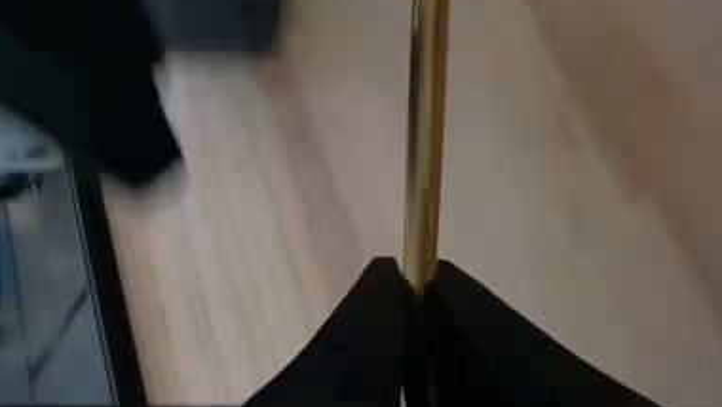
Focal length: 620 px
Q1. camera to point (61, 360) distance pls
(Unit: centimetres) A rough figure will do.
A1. 340 cm.

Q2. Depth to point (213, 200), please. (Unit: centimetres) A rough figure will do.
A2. Somewhere near 34 cm.

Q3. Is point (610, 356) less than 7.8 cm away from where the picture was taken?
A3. no

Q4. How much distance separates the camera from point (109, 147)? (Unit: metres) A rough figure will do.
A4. Maybe 0.10 m.

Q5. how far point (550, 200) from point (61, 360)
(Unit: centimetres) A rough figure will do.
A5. Approximately 374 cm.

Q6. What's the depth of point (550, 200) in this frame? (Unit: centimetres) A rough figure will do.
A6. Roughly 18 cm from the viewpoint.

